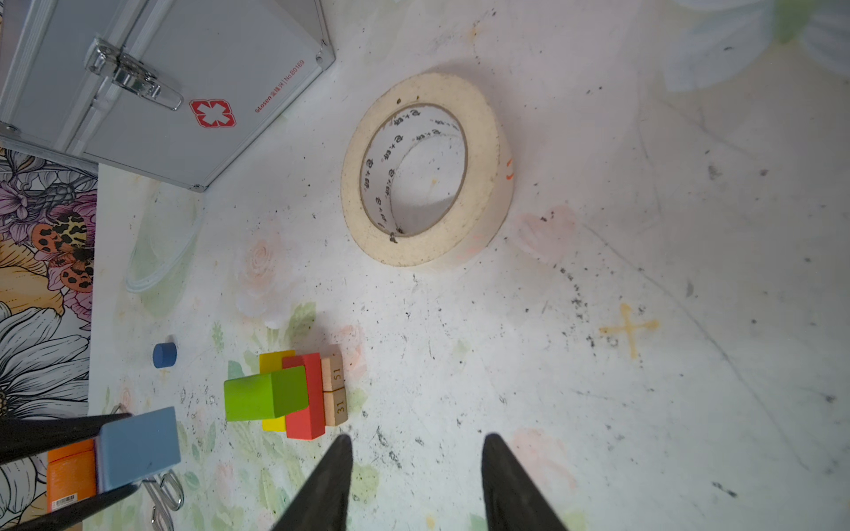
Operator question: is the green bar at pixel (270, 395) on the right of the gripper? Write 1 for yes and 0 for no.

0

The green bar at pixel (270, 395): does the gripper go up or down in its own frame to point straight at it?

Down

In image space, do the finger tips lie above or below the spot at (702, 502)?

Above

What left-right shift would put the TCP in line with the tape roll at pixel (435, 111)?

Right 0.5 in

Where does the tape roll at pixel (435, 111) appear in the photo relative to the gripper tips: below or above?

Above

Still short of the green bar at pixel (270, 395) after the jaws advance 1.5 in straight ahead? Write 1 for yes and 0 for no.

1

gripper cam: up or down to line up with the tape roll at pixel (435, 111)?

Up

